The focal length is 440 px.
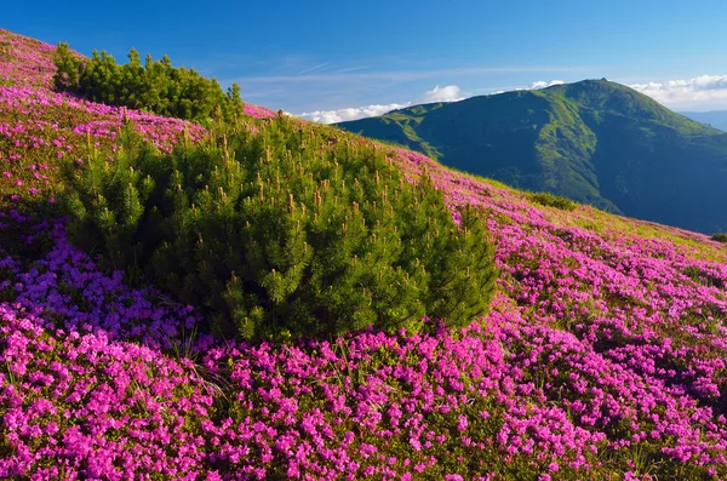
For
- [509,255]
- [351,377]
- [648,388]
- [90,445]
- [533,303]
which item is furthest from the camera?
[509,255]

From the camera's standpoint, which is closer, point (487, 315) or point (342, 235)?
point (342, 235)

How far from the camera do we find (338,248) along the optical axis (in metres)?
7.80

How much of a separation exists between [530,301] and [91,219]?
37.0 ft

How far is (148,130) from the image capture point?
17.7m

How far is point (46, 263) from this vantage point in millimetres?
8625

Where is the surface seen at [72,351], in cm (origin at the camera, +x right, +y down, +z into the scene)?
(-457, 175, 687)

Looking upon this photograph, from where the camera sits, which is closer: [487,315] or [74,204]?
[74,204]

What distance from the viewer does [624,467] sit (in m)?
7.58

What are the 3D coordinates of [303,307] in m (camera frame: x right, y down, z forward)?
(-1.10, 1.22, 8.02)

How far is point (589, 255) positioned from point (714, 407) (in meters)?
8.71

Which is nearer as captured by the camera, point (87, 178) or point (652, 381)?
point (87, 178)

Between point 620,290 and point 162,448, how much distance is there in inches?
539

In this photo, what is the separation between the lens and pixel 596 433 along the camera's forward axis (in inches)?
324

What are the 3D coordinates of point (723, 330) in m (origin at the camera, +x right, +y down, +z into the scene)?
(10.07, 2.50, 12.23)

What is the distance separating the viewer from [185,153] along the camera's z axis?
9641 millimetres

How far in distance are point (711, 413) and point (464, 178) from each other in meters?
20.4

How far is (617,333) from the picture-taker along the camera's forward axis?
11.6m

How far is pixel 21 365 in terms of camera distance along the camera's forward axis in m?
6.38

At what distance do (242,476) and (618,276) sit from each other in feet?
45.7

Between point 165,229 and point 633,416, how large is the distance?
32.6 feet

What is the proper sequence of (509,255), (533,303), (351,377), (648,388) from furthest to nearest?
(509,255)
(533,303)
(648,388)
(351,377)

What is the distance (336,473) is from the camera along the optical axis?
6449 millimetres
